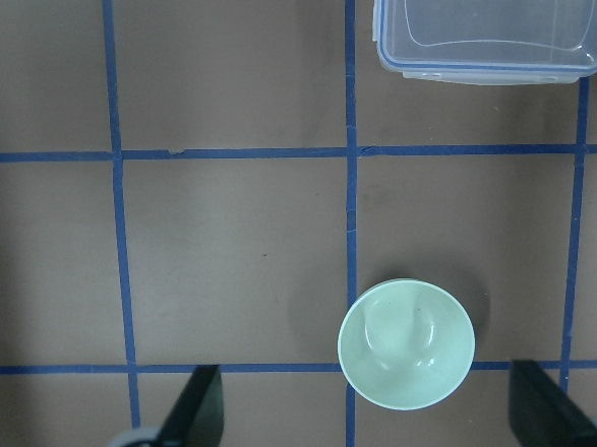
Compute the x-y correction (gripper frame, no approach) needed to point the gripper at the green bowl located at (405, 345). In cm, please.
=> Move the gripper 7.2 centimeters right and 13.7 centimeters down.
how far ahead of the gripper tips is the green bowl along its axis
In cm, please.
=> About 34.5 centimeters.
